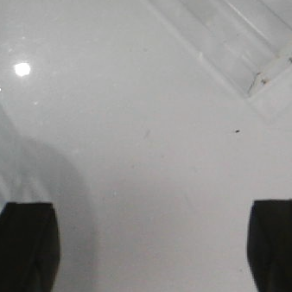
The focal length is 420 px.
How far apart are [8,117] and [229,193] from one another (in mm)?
180

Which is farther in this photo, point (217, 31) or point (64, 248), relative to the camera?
point (217, 31)

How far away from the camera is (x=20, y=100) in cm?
34.1

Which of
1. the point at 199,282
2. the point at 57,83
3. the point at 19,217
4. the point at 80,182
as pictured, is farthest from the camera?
the point at 57,83

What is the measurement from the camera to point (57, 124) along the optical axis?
335 millimetres

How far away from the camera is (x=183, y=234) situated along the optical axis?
0.31m

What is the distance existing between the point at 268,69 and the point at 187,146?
98 millimetres

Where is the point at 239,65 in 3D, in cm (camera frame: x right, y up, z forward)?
(7.9, 6.8, 35.6)

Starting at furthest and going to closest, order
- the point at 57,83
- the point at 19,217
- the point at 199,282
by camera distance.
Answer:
1. the point at 57,83
2. the point at 199,282
3. the point at 19,217

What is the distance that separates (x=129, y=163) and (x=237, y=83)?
0.368 ft

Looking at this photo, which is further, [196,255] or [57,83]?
[57,83]

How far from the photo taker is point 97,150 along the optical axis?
32.9 cm

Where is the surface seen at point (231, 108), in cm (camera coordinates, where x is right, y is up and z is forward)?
(6.9, 3.0, 34.3)

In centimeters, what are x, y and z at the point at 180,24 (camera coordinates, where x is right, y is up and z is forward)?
(3.1, 10.7, 36.9)

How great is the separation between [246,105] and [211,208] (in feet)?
0.29

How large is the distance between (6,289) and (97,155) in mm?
245

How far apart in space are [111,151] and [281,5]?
0.20 m

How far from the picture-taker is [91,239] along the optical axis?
30.7 cm

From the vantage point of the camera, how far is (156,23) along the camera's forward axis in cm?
37.0

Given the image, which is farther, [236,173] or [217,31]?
[217,31]

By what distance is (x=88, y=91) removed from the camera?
34.6cm

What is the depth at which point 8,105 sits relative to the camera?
1.115 ft

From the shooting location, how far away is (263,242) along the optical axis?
0.342 ft
